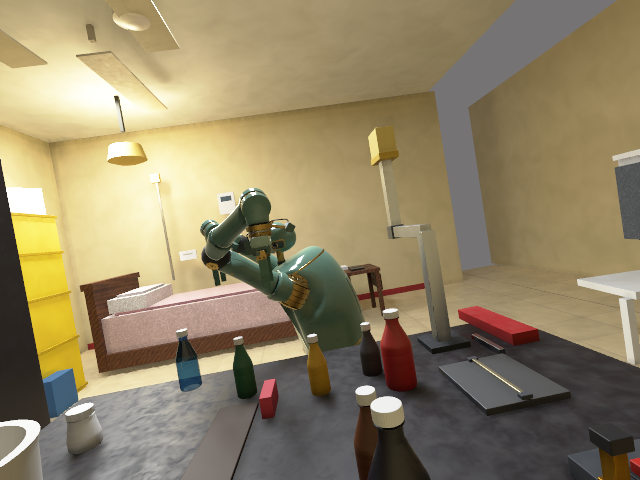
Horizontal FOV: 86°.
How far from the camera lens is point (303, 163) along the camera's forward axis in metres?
5.12

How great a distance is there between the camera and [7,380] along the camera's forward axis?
1024 mm

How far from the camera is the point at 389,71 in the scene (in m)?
4.32

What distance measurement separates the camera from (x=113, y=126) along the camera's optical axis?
4.62 meters

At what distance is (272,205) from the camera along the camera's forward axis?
5096 mm

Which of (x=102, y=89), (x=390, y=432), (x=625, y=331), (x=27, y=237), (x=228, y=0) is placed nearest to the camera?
(x=390, y=432)

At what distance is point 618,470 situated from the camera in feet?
1.38

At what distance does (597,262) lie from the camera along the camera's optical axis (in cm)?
424.7

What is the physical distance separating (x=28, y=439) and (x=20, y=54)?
3.08m

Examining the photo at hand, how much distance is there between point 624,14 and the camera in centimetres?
346.2

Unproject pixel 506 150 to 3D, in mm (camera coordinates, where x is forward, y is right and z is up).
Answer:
(5587, 3055, 1466)

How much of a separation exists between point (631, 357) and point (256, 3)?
3.63m

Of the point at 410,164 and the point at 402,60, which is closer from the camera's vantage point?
the point at 402,60

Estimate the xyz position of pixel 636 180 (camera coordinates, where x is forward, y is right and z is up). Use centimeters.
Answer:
(242.0, 224.5, 42.2)

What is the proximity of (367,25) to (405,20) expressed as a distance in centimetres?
37.0

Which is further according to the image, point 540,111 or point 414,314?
point 540,111

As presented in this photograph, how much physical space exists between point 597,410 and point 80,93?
465.3cm

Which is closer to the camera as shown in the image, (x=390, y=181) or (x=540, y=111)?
(x=390, y=181)

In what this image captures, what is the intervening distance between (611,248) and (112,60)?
548.0 centimetres

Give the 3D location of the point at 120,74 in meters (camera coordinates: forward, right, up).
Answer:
(2.940, -1.719, 1.426)

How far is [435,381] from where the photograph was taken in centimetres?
84.2

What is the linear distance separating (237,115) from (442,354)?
4770 millimetres

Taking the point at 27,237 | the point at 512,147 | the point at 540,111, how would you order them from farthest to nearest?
the point at 512,147
the point at 540,111
the point at 27,237
